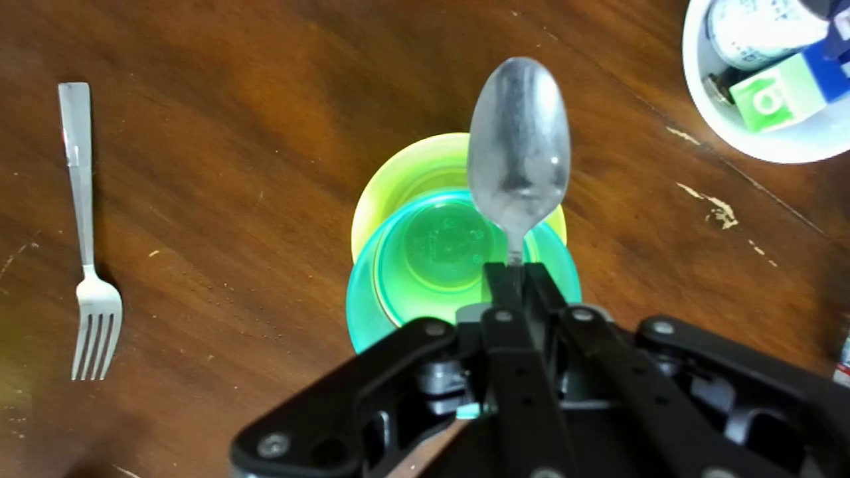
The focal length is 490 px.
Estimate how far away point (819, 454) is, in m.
0.090
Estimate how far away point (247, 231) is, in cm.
31.6
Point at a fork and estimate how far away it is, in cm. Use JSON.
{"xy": [83, 212], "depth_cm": 31.0}
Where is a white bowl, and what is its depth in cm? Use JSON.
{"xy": [773, 149], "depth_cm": 28.0}
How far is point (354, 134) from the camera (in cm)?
30.7
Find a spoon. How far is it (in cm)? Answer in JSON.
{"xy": [520, 142], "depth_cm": 15.9}
